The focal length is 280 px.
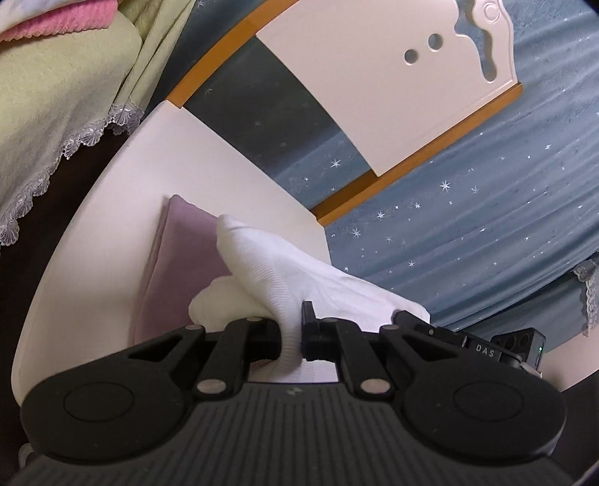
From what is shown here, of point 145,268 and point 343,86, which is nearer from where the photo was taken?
point 145,268

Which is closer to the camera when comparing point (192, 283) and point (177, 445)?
point (177, 445)

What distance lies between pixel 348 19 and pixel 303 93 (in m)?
0.315

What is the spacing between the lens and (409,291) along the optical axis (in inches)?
48.70

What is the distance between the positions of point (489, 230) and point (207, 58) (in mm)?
1127

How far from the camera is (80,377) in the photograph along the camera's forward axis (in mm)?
51

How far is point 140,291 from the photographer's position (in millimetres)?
208

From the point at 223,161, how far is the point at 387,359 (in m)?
0.377

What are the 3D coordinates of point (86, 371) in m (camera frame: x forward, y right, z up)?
(0.053, -0.057, -0.036)

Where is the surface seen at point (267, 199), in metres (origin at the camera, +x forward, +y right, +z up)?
(0.443, -0.043, 0.066)

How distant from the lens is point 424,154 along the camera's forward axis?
0.453 meters

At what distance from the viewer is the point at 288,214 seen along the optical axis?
1.555 feet

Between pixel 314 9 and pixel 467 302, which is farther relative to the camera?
pixel 467 302

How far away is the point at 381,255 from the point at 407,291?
1.137 feet

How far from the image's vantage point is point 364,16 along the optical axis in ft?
0.933

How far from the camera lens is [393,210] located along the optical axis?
0.895m

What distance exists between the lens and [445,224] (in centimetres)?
90.8

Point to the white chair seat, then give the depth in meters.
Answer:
[124,209], 0.225 meters
